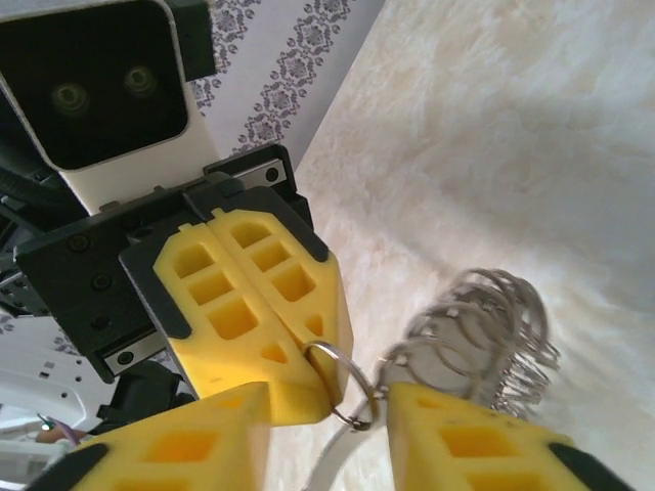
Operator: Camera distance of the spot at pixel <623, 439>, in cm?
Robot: 15.6 centimetres
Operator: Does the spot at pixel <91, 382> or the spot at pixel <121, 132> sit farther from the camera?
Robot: the spot at pixel <91, 382>
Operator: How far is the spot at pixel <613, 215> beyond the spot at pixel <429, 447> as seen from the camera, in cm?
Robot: 13.0 centimetres
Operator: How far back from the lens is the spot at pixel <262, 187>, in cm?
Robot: 13.6 centimetres
